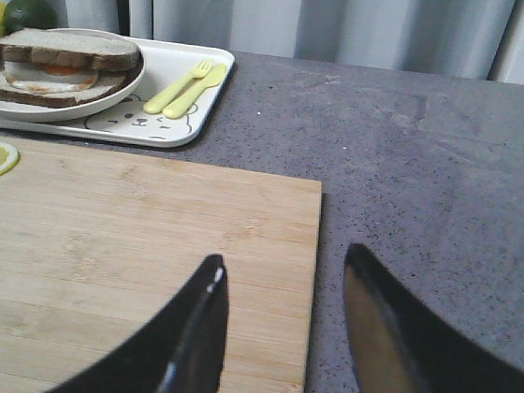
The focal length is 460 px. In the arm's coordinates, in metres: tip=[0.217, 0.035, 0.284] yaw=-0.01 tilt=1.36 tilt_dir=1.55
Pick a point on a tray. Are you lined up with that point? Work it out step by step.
Tray: pixel (124, 123)
Spot straight below the gripper: below the picture
Gap right in the picture ≈ -0.169 m
Gap up in the picture ≈ 0.364 m
Picture right, in the arm's axes = (cos(yaw), sin(yaw)) = (cos(-0.01), sin(-0.01)) = (1.000, -0.010)
Picture up, in the arm's axes = (-sin(yaw), cos(yaw)) = (0.010, 1.000)
Move = gap right × picture right + gap up × picture up = -0.169 × (1.000, -0.010) + 0.364 × (0.010, 1.000) = (-0.165, 0.366) m
New position = tip + move = (0.217, 0.035) + (-0.165, 0.366) = (0.052, 0.401) m
Length of the move = √((-0.165)² + 0.366²) = 0.401 m
Lined up (within 0.02 m)? 0.401 ≥ 0.02, so no
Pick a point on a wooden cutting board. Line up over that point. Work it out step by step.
Wooden cutting board: pixel (97, 234)
Spot straight below the gripper: below the picture
Gap right in the picture ≈ -0.135 m
Gap up in the picture ≈ 0.181 m
Picture right, in the arm's axes = (cos(yaw), sin(yaw)) = (cos(-0.01), sin(-0.01)) = (1.000, -0.010)
Picture up, in the arm's axes = (-sin(yaw), cos(yaw)) = (0.010, 1.000)
Move = gap right × picture right + gap up × picture up = -0.135 × (1.000, -0.010) + 0.181 × (0.010, 1.000) = (-0.133, 0.182) m
New position = tip + move = (0.217, 0.035) + (-0.133, 0.182) = (0.084, 0.217) m
Length of the move = √((-0.133)² + 0.182²) = 0.225 m
Already lined up (within 0.02 m)? 0.225 ≥ 0.02, so no
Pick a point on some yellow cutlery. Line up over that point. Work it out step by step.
Yellow cutlery: pixel (174, 109)
Spot straight below the gripper: below the picture
Gap right in the picture ≈ -0.121 m
Gap up in the picture ≈ 0.394 m
Picture right, in the arm's axes = (cos(yaw), sin(yaw)) = (cos(-0.01), sin(-0.01)) = (1.000, -0.010)
Picture up, in the arm's axes = (-sin(yaw), cos(yaw)) = (0.010, 1.000)
Move = gap right × picture right + gap up × picture up = -0.121 × (1.000, -0.010) + 0.394 × (0.010, 1.000) = (-0.117, 0.395) m
New position = tip + move = (0.217, 0.035) + (-0.117, 0.395) = (0.100, 0.430) m
Length of the move = √((-0.117)² + 0.395²) = 0.412 m
Already lined up (within 0.02 m)? 0.412 ≥ 0.02, so no
